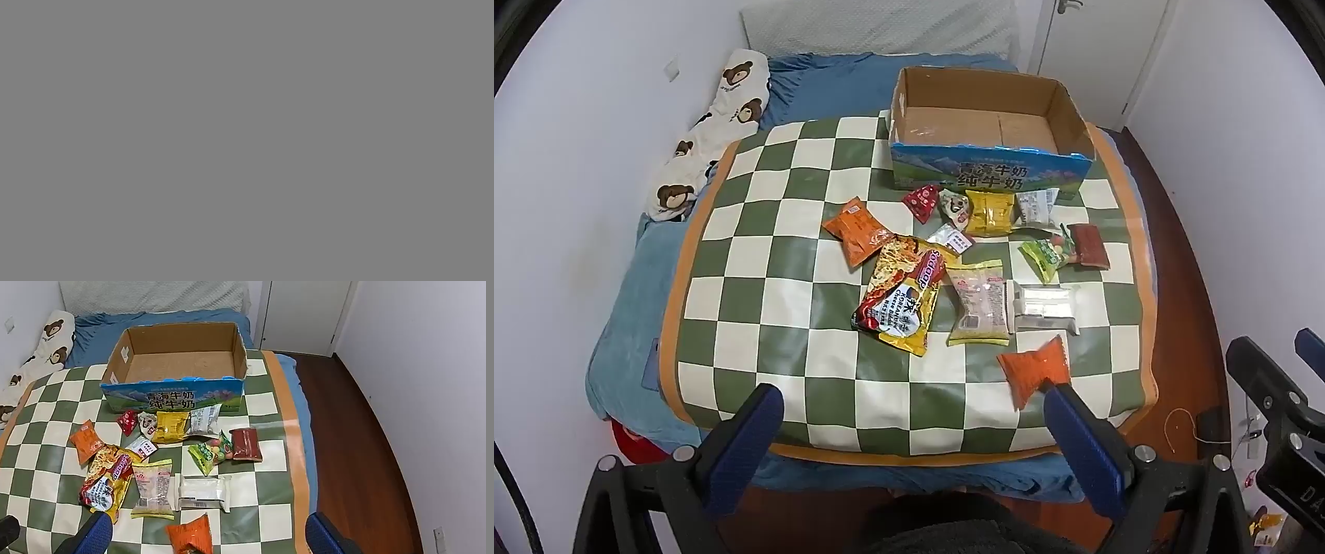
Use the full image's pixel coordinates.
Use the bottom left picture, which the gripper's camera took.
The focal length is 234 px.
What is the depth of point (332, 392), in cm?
182.4
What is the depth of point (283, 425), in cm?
53.6
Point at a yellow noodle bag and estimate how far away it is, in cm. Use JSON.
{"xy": [108, 481], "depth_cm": 47.5}
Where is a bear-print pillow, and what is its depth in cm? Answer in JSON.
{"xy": [36, 364], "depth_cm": 112.5}
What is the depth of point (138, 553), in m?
0.425
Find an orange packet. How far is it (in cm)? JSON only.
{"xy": [191, 537], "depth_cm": 39.4}
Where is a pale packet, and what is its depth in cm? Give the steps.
Position in the image: (153, 491)
Opposite edges: (153, 516), (154, 462)
Apparent size = √((154 - 153)² + (516 - 462)²) = 54 px
Actual size ≈ 11.8 cm
Depth = focal length × actual size / apparent size = 234 × 11.8 / 54 = 51.1 cm
